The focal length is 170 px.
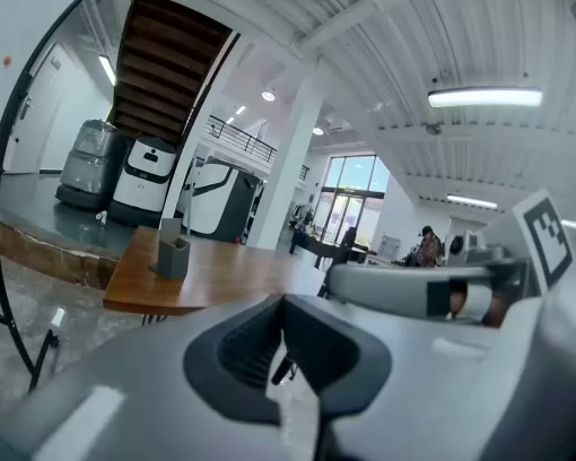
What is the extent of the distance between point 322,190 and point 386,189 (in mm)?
2407

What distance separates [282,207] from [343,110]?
1.65 meters

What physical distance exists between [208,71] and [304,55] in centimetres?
114.6

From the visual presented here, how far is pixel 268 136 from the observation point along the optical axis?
17.292ft

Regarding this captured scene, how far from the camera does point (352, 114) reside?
2.02 metres

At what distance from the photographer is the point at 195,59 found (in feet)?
4.05

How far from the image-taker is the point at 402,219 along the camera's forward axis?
200.98 inches

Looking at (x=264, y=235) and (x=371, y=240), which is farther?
(x=371, y=240)

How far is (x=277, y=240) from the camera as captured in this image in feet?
5.28

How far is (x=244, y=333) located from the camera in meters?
0.07

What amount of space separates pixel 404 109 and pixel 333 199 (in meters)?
4.93

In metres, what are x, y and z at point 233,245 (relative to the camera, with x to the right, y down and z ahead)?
(-0.308, 0.090, 0.937)

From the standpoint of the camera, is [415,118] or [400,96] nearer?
[400,96]

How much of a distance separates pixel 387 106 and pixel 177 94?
2862mm

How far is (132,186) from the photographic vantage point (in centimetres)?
134.7

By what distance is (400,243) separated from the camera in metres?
5.05

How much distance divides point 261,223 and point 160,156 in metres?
1.34

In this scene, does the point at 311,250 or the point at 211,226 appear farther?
the point at 311,250

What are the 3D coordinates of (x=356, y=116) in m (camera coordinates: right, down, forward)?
(1.017, -1.607, 2.064)

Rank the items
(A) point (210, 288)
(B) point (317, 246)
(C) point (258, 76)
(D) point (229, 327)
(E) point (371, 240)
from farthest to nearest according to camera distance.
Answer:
1. (E) point (371, 240)
2. (C) point (258, 76)
3. (B) point (317, 246)
4. (A) point (210, 288)
5. (D) point (229, 327)

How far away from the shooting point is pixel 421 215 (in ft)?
15.23

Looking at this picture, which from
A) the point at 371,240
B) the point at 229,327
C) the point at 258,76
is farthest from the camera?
the point at 371,240

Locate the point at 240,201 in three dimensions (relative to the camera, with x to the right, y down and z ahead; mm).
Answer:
(-501, -297, 1712)
